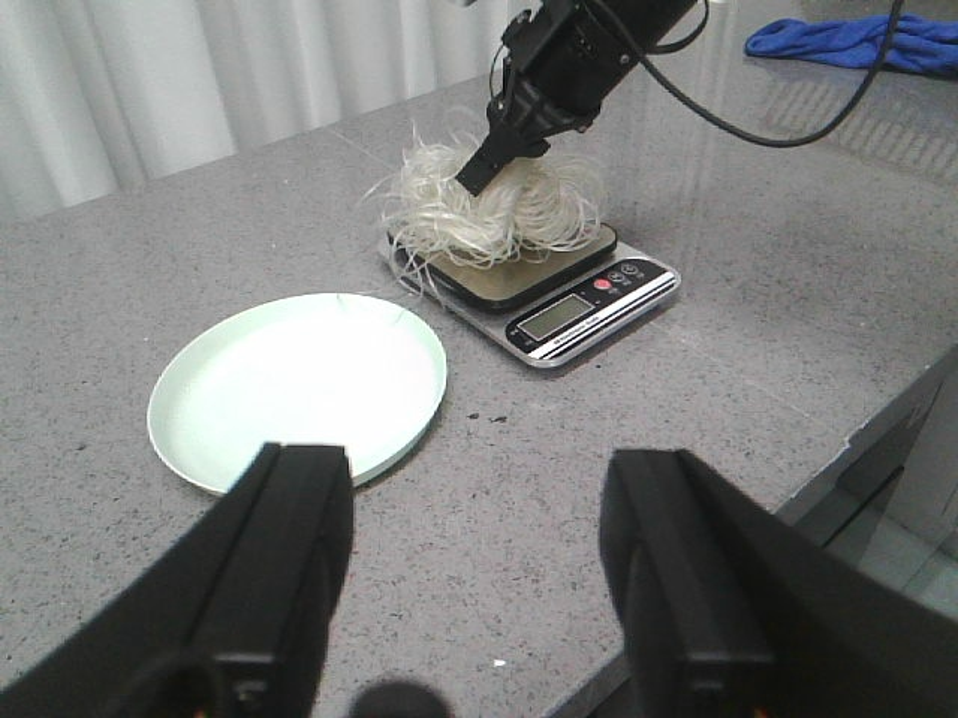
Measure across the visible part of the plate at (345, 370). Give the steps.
Actual size ≈ 18.0 cm
Opposite edges: (150, 401), (444, 382)
Size in pixels = √((444 - 150)² + (401 - 382)²) = 295 px
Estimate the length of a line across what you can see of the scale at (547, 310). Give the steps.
Actual size ≈ 16.0 cm
Opposite edges: (462, 318), (678, 277)
Size in pixels = √((678 - 462)² + (318 - 277)²) = 220 px
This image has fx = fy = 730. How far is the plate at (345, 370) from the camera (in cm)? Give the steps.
Distance from the camera = focal length · actual size / size in pixels = 730 · 18.0 / 295 = 44.5 cm
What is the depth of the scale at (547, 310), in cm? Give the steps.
Distance from the camera = focal length · actual size / size in pixels = 730 · 16.0 / 220 = 53.1 cm
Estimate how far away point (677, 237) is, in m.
0.613
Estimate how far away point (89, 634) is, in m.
0.071
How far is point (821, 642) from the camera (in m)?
0.070
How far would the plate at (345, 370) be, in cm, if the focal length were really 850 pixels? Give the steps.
Distance from the camera = focal length · actual size / size in pixels = 850 · 18.0 / 295 = 51.9 cm
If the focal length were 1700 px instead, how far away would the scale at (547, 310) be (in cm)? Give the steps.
Distance from the camera = focal length · actual size / size in pixels = 1700 · 16.0 / 220 = 123.6 cm
